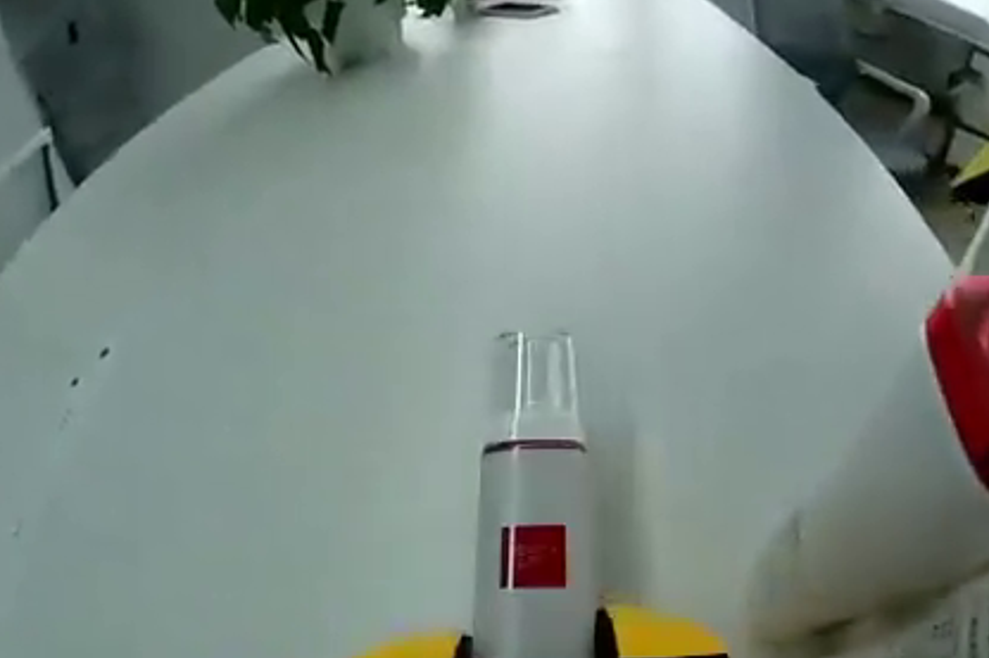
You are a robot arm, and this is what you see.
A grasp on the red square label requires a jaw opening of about 14 mm.
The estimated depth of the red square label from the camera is 103 mm.
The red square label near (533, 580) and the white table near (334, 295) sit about 225 mm from each other.
